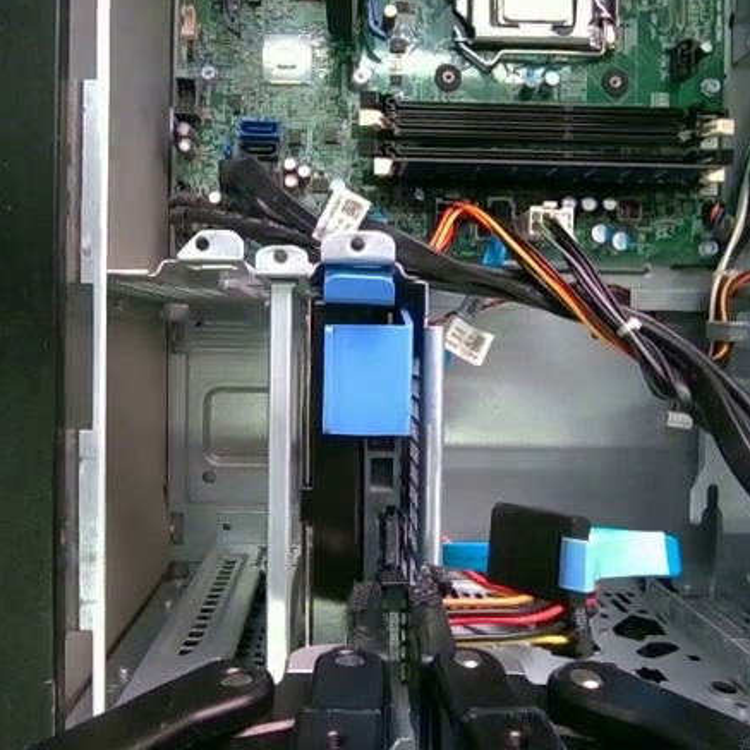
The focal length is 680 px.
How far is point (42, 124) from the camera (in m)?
0.139
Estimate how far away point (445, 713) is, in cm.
10.1
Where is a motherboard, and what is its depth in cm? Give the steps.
Position in the image: (527, 72)
Endpoints: (175, 96), (723, 96)
Size in pixels = 723 - 175 = 548 px
Physical size ≈ 24.2 cm
Depth = focal length × physical size / size in pixels = 680 × 24.2 / 548 = 30.0 cm
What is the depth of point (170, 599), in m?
0.285
